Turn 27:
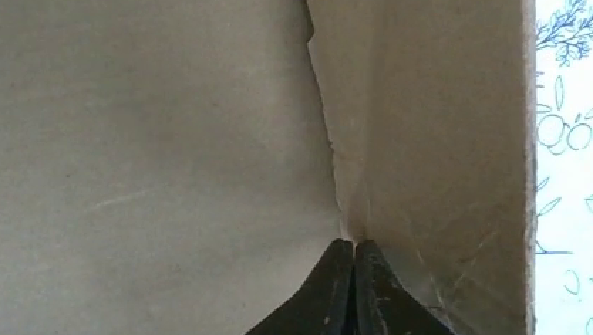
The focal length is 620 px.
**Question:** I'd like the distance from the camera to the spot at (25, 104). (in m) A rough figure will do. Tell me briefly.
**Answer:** Approximately 0.13 m.

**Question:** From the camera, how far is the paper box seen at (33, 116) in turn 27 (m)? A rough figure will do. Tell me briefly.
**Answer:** 0.14 m, roughly.

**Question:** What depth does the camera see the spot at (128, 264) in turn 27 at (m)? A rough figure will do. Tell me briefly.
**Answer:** Its depth is about 0.15 m.

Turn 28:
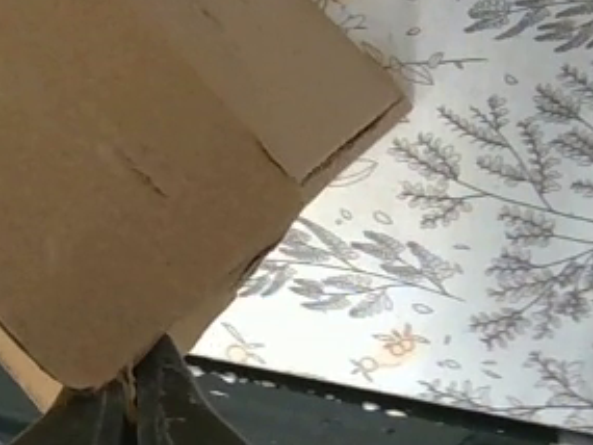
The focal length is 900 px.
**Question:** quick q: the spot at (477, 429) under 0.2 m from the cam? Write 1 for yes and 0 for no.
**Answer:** 0

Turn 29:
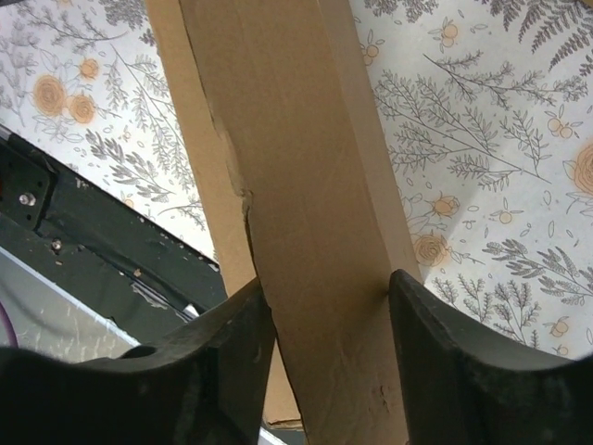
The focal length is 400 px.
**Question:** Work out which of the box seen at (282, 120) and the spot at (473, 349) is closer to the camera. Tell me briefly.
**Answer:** Pretty sure it's the spot at (473, 349).

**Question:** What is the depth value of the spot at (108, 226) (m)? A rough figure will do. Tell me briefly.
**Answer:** Around 0.43 m.

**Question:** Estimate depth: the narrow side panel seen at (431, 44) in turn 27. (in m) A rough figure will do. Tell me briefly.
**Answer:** Roughly 0.11 m from the viewpoint.

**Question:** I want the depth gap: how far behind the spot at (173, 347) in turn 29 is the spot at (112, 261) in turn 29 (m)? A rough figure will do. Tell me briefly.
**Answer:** About 0.35 m further away.

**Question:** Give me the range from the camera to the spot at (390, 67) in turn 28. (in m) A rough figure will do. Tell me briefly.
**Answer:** Approximately 0.33 m.

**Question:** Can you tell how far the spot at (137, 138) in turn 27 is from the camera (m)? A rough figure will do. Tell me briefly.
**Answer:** Approximately 0.14 m.

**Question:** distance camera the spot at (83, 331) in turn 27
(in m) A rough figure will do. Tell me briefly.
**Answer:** 0.16 m.

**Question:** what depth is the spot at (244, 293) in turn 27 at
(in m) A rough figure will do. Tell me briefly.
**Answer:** 0.16 m.

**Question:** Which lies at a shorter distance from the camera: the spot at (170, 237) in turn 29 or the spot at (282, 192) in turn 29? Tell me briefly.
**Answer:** The spot at (282, 192) in turn 29 is nearer the lens.

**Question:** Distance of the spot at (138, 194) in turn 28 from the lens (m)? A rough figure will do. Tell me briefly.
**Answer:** The spot at (138, 194) in turn 28 sits about 0.14 m away.

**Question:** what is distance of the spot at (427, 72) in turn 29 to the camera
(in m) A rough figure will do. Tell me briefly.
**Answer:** 0.31 m or so.

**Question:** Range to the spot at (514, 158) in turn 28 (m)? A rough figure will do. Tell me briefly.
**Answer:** Roughly 0.32 m.

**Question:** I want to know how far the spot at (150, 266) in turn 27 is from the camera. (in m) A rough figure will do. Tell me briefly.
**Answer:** Around 0.15 m.

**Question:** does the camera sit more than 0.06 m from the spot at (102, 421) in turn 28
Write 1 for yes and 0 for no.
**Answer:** 1

